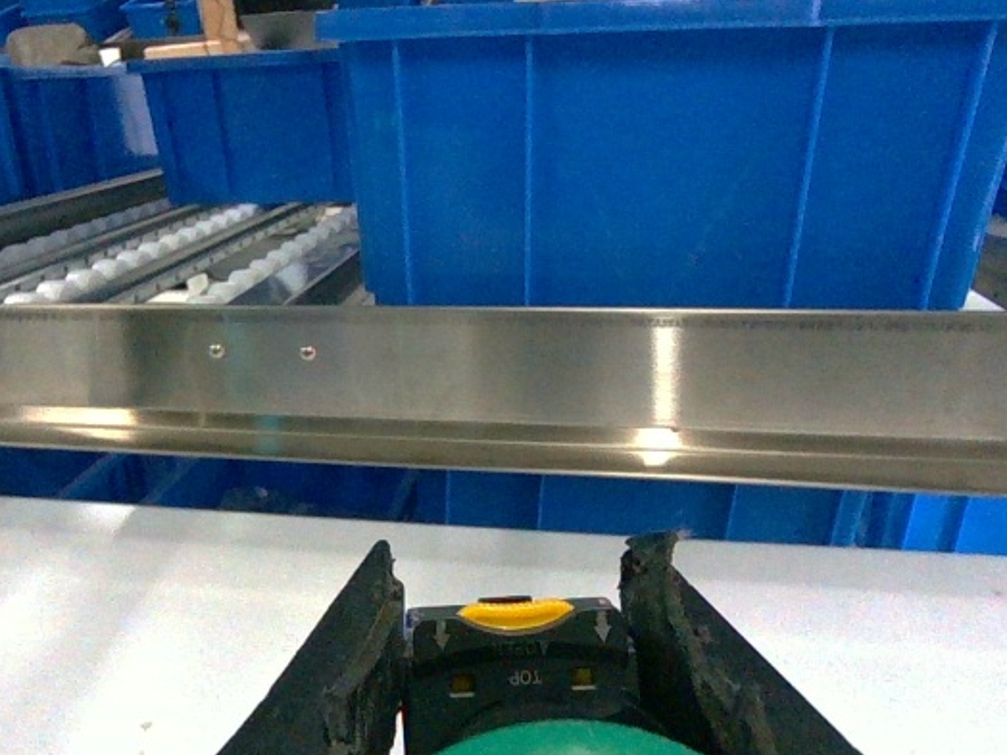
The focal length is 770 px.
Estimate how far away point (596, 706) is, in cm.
8.6
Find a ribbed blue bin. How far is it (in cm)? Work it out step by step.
Pixel: (250, 125)
Opposite edges: (236, 56), (245, 199)
Span in the image = √((245 - 236)² + (199 - 56)²) = 143 px
Real span ≈ 16.0 cm
Distance = focal length · real span / span in the image = 770 · 16.0 / 143 = 86.2 cm
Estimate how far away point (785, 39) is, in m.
0.34
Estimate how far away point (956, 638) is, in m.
0.42
